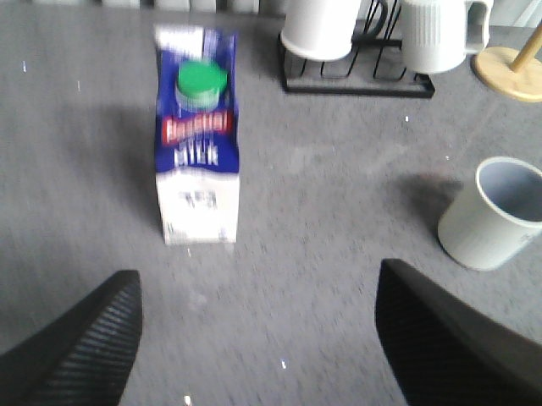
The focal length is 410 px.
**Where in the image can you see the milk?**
(196, 151)

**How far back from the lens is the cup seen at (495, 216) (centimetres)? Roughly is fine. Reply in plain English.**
From where the picture was taken, the cup seen at (495, 216) is about 39 cm away.

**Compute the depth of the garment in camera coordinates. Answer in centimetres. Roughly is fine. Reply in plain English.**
This photo doesn't show any garment.

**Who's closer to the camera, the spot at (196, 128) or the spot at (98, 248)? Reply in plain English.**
The spot at (196, 128) and the spot at (98, 248) differ in depth, and the closer of them is the spot at (196, 128).

